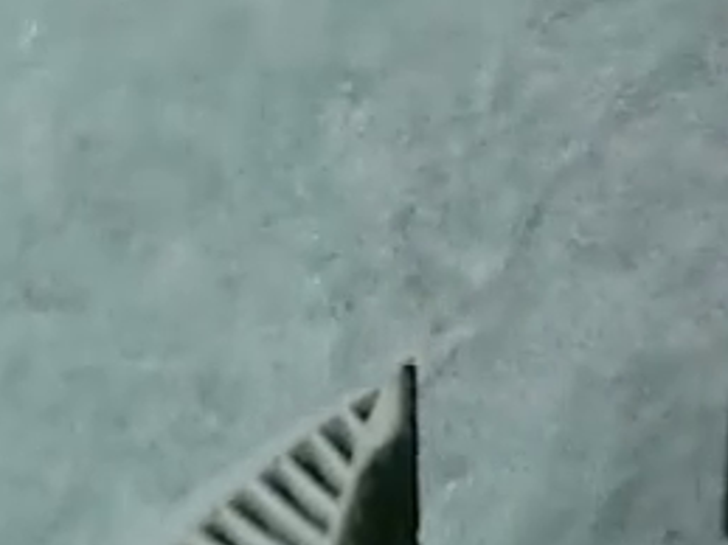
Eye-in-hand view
- Determine the distance from the surface at <594, 467> to the surface at <459, 254>. Report lengths in cm. Leave out the unit.
= 6.8
- I'd like to know the distance between the surface at <462, 257> and the surface at <40, 265>. Report lengths in cm. Leave out the unit.
= 10.3
- Need depth of the surface at <52, 251> from the camera. Report lengths in cm. Leave out the unit.
= 32.9
- What depth does the camera see the surface at <40, 265> at, in cm? Leave out the unit.
= 32.7
- i need the depth for the surface at <594, 467>
Report lengths in cm. Leave out the unit.
= 27.2
- What distance separates the surface at <54, 161> from the camera, in cm? Leave out the unit.
= 34.4
- What depth would a depth sensor at the camera report for the surface at <484, 21>, in cm? Leave out the unit.
= 36.0
